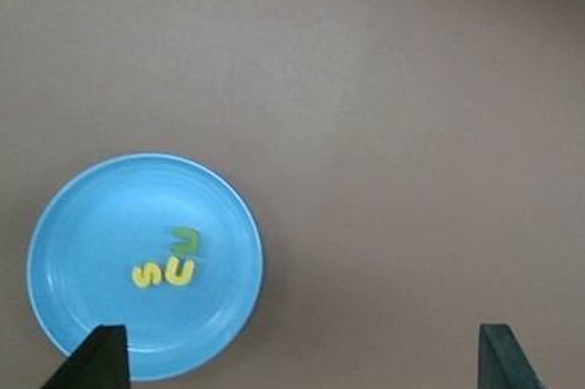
Query: Is the blue plate @ (146, 244) on the gripper's right or left side?
Result: Left
Query: What's the distance from my viewpoint to the blue plate @ (146, 244)?
Result: 53.8 cm
